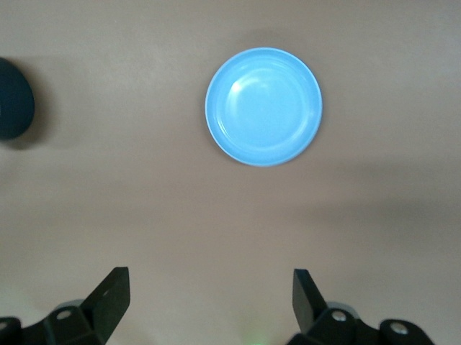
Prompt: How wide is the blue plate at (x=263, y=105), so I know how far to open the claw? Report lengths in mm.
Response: 200 millimetres

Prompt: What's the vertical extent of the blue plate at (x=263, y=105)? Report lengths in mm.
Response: 20 millimetres

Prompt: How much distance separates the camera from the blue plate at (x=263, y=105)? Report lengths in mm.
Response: 496 millimetres

